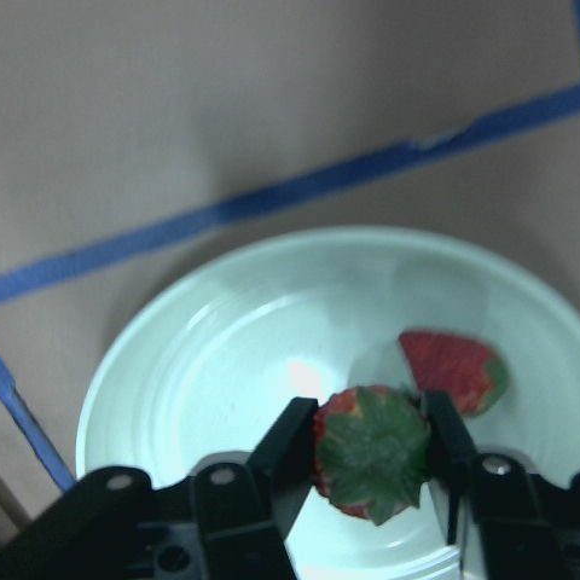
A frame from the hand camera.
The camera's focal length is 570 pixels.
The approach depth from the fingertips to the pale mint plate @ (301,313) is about 5 centimeters.
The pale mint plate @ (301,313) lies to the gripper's left.
